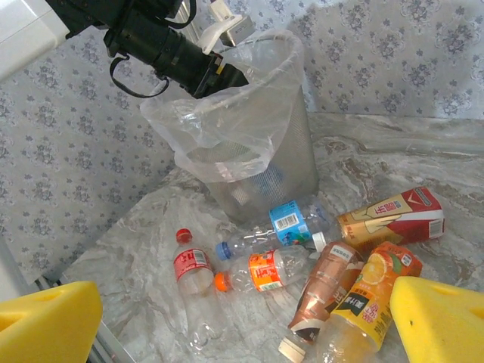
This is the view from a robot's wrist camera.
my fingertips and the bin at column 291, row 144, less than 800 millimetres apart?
Yes
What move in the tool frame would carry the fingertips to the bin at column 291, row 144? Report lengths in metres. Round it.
Right 0.08 metres, then down 0.07 metres, then forward 0.38 metres
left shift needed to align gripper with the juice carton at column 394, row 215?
No
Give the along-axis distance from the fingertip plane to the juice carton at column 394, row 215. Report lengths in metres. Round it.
0.28 metres
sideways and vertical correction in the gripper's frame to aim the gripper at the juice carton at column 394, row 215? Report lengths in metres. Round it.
Right 0.21 metres, then down 0.15 metres
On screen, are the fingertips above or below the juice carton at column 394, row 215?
Below
